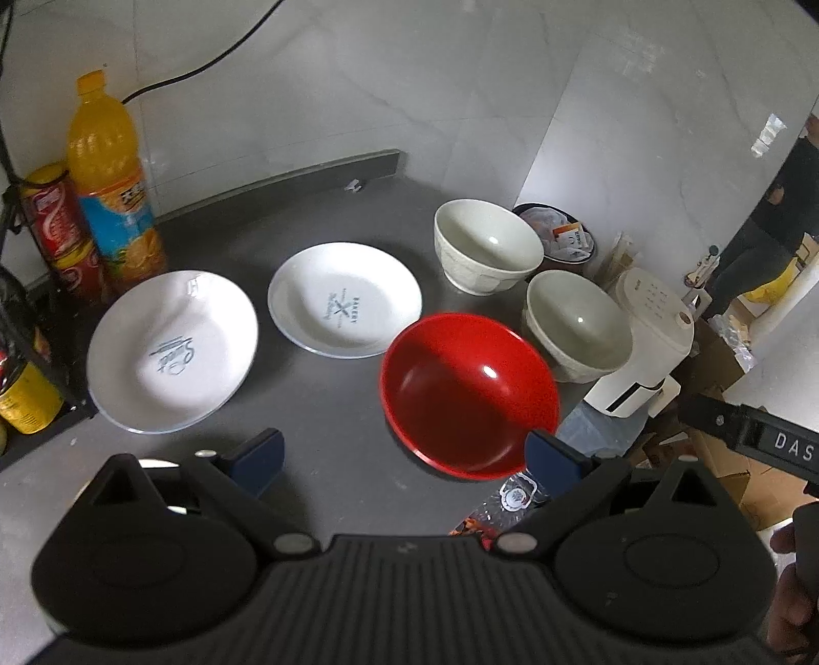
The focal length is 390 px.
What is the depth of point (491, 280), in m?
0.450
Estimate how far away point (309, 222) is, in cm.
53.3
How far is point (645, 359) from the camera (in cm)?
60.0
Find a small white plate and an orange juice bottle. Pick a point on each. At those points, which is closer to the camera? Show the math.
Small white plate: pixel (337, 298), depth ≈ 45.0 cm
Orange juice bottle: pixel (103, 160), depth ≈ 24.8 cm
Depths: 24.8 < 45.0
Closer: orange juice bottle
